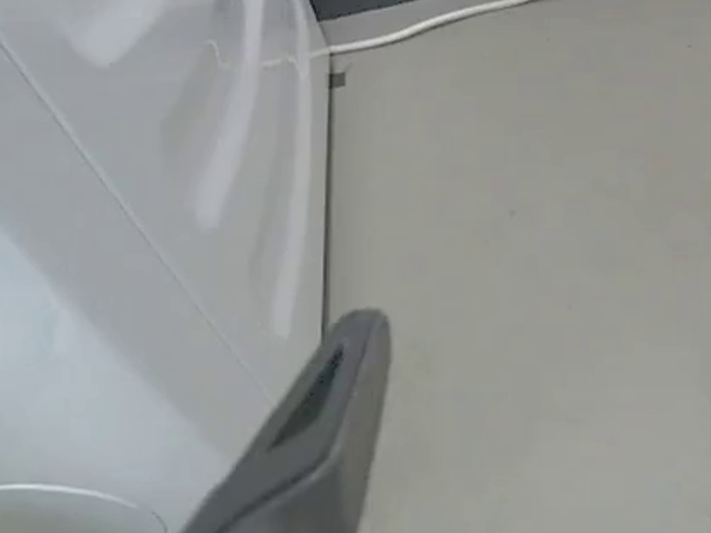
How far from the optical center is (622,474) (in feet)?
1.501

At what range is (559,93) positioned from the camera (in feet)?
2.217

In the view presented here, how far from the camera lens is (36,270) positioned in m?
0.296

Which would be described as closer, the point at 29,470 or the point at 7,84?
the point at 7,84

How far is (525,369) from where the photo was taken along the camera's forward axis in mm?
522

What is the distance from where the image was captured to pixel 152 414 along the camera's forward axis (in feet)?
1.188

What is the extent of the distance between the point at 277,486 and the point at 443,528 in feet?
1.364

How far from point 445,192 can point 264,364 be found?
9.78 inches

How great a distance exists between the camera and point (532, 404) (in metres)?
0.505

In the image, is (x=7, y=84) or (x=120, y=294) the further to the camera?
(x=120, y=294)

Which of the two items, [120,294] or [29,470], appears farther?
[29,470]

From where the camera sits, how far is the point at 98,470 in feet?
1.305

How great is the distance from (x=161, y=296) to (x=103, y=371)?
4.1cm

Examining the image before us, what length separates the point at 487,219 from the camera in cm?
61.4

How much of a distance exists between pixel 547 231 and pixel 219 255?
253mm

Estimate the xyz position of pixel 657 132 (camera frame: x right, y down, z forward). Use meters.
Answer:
(0.231, -0.106, 0.615)

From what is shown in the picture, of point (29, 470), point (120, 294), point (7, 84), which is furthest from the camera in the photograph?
point (29, 470)

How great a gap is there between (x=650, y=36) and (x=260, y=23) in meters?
0.325

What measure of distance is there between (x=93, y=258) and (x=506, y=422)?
276 mm

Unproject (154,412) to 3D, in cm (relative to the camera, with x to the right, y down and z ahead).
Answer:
(-8.0, 6.0, 36.2)

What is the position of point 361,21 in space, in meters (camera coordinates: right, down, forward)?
(0.008, -0.238, 0.823)

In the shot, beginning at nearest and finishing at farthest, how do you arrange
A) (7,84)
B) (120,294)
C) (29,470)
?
1. (7,84)
2. (120,294)
3. (29,470)

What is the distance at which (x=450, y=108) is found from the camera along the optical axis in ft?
2.318
